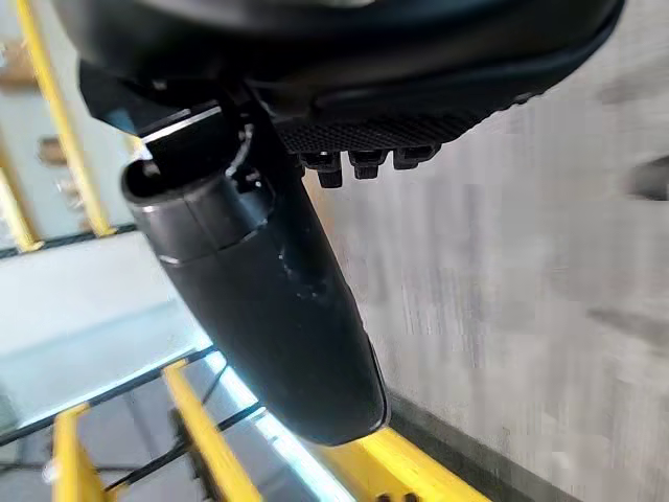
Of point 328,301 and point 398,468, the more distant from the viewpoint is point 398,468.
From the viewpoint of this photo, point 417,188 is 76 cm away.
Point 581,454 sits 64 cm from the camera.
The range from the camera to point 524,134 is 55 cm.
